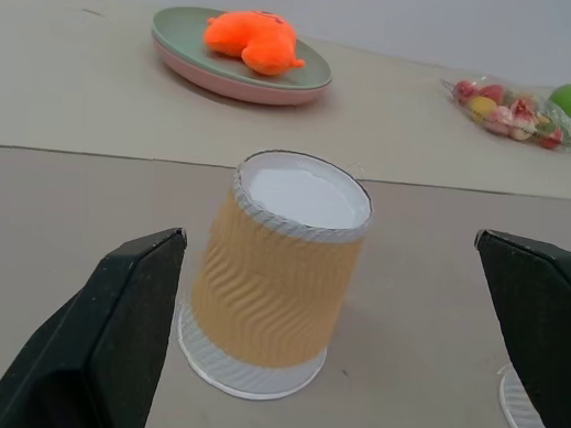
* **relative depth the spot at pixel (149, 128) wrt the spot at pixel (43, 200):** 9 centimeters.
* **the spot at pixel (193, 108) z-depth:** 38 centimeters.
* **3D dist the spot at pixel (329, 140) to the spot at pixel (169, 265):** 33 centimeters.
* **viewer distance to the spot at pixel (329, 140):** 40 centimeters.
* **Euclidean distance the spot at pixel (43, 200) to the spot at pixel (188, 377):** 14 centimeters.
